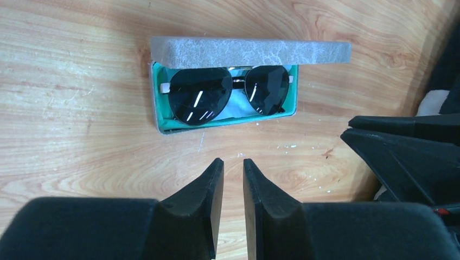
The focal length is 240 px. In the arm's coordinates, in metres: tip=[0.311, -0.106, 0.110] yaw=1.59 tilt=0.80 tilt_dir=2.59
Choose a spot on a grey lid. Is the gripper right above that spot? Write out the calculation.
Grey lid: at (181, 52)
Going straight down, the gripper lands at: (189, 133)
Offset right in the picture: about -0.027 m
Offset up in the picture: about 0.066 m
Picture right, in the arm's axes = (cos(yaw), sin(yaw)) = (cos(1.59), sin(1.59)) = (-0.019, 1.000)
Picture up, in the arm's axes = (-sin(yaw), cos(yaw)) = (-1.000, -0.019)
Move = offset right * picture right + offset up * picture up = -0.027 * (-0.019, 1.000) + 0.066 * (-1.000, -0.019) = (-0.065, -0.028) m
Goal = tip + move = (0.311, -0.106) + (-0.065, -0.028) = (0.246, -0.134) m
Distance to move = sqrt((-0.065)^2 + (-0.028)^2) = 0.071 m
Lined up (within 0.02 m)? 0.071 >= 0.02, so no
